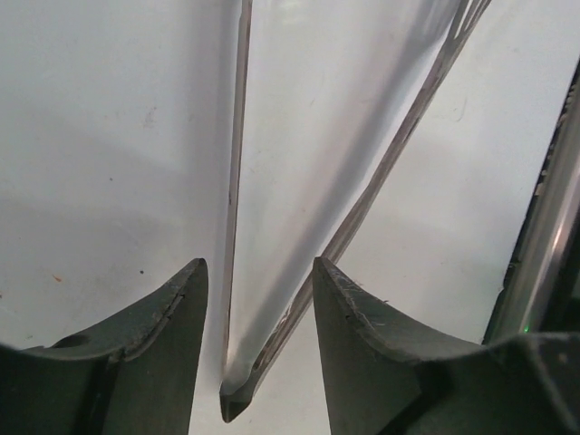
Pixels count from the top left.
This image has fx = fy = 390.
Relative to point (x=100, y=339), how far back does point (x=211, y=206) sit? In cm, please. -> Roughly 13.0 cm.
Tell me how far into the scene point (x=195, y=283) sits, measured from the camera. In cm, please. -> That's 12.1 cm.
If I'm looking through this camera, how far away is point (x=89, y=178)? In cm, please. -> It's 19.4 cm away.
What depth does the camera see point (x=117, y=63) at? In cm, please. -> I'd say 19.2 cm.
How far away from the viewer does point (x=154, y=267) sit? In cm, please. -> About 20.0 cm from the camera.
